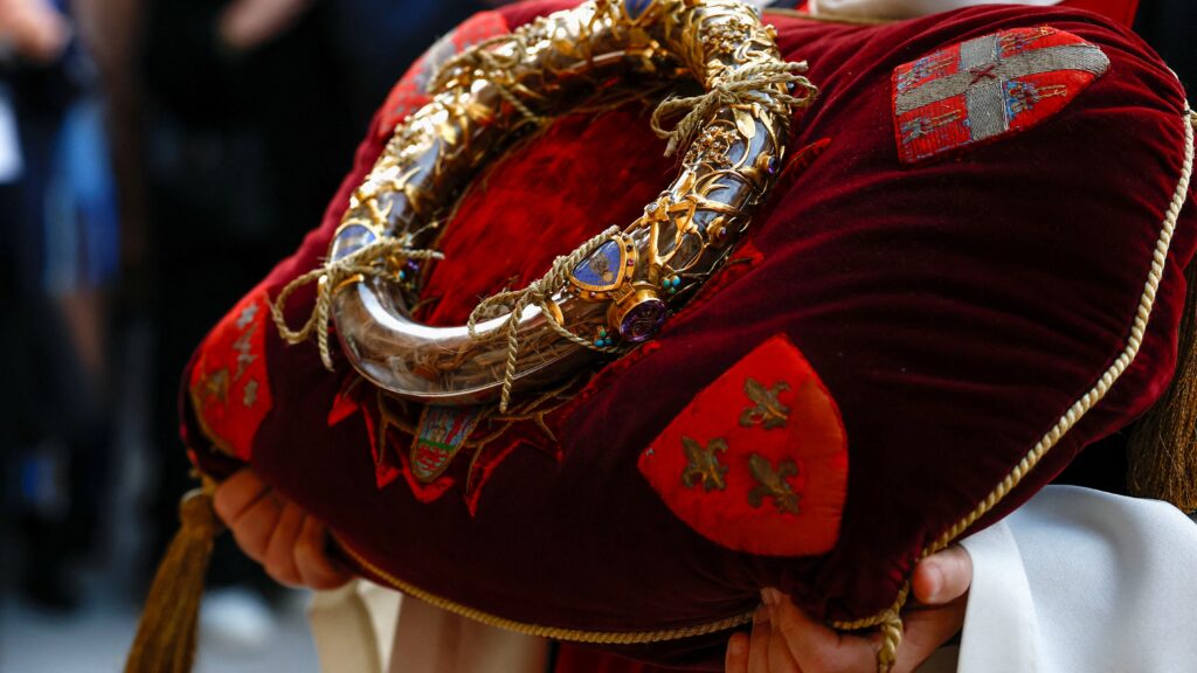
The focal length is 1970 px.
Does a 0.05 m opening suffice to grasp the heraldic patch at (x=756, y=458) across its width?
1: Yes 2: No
2: No
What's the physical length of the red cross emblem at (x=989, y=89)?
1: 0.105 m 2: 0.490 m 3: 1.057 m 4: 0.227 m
1: 0.105 m
